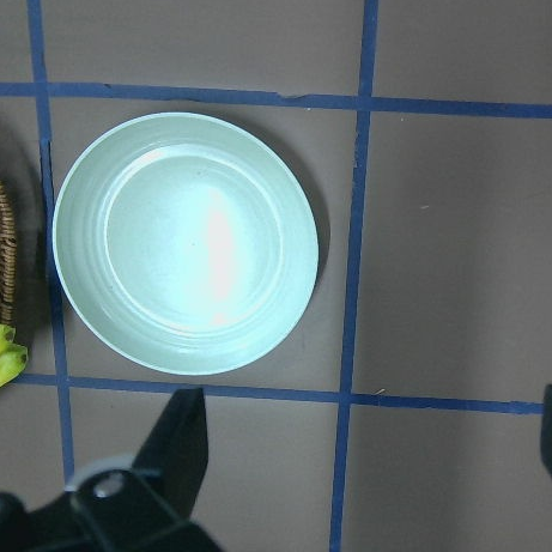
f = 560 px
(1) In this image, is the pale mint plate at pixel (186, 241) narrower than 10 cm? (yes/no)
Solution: No.
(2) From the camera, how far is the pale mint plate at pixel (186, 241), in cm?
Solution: 42.7
